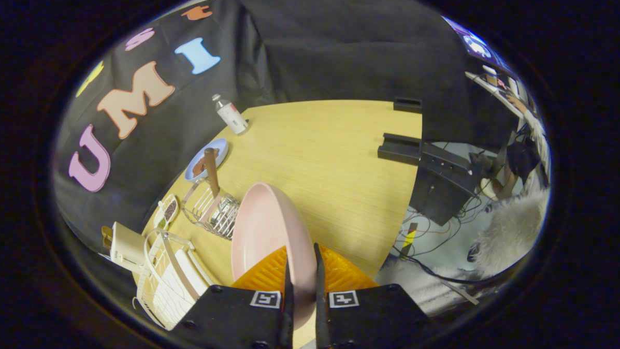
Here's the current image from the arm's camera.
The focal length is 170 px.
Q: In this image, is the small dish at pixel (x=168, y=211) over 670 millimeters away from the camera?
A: no
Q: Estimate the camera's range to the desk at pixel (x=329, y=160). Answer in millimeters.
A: Around 342 millimeters.
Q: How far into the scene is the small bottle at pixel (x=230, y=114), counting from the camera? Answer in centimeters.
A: 50.8 centimeters from the camera.
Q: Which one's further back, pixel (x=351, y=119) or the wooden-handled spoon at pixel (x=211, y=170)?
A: It would be pixel (x=351, y=119).
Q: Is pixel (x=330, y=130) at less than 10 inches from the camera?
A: no
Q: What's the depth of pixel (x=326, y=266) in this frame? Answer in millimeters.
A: Around 96 millimeters.
